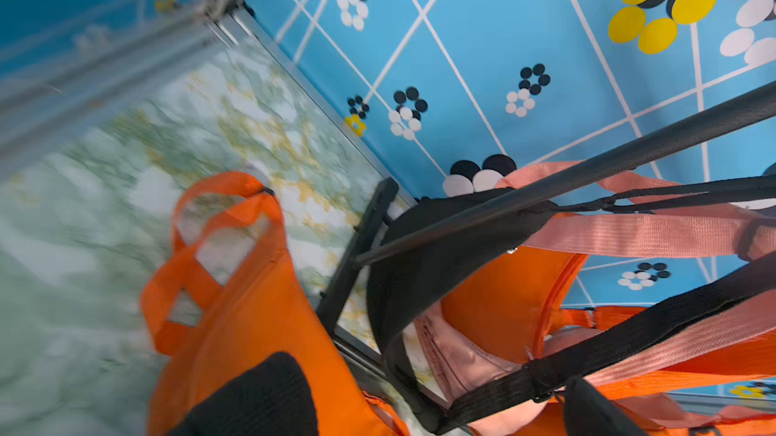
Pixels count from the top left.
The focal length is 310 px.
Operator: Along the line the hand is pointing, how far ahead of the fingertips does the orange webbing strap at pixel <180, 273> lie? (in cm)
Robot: 18 cm
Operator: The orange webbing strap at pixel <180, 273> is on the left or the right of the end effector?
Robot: left
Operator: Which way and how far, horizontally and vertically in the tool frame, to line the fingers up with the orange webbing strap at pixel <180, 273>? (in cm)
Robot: left: 21 cm, down: 9 cm
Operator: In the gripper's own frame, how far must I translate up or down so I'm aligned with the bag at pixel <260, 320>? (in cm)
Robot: down: 13 cm
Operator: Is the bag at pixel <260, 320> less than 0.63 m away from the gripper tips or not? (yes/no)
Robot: yes
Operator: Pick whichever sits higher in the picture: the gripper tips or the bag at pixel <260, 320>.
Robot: the bag at pixel <260, 320>
